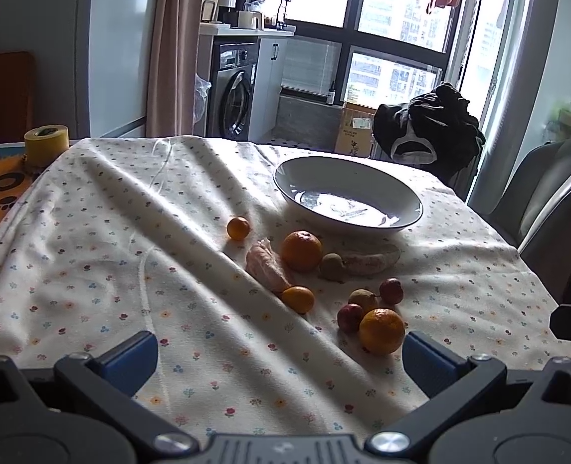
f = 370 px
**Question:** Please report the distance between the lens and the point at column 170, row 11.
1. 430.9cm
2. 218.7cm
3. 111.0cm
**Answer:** 3

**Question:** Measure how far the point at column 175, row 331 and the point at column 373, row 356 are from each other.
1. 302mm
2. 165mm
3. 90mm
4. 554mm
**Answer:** 2

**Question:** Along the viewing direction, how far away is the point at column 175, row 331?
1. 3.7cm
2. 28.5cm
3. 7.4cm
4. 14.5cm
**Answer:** 2

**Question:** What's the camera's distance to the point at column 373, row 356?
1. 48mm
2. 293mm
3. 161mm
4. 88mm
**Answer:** 2

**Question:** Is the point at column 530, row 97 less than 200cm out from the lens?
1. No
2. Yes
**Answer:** 2

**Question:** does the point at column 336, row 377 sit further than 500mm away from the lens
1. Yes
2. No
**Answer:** 2

